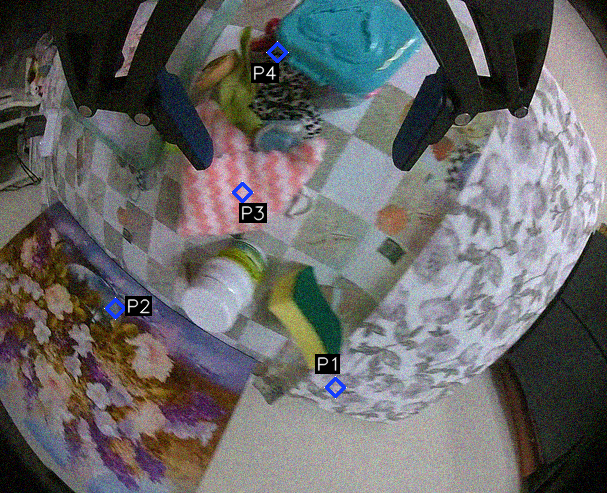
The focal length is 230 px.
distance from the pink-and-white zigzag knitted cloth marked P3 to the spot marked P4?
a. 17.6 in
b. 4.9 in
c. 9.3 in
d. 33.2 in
b
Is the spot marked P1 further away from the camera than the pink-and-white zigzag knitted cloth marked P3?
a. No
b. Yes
b
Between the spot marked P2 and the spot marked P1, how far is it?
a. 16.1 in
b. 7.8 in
a
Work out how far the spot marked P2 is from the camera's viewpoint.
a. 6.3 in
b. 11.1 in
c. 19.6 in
b
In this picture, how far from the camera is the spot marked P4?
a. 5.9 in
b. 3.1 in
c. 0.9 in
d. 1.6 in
a
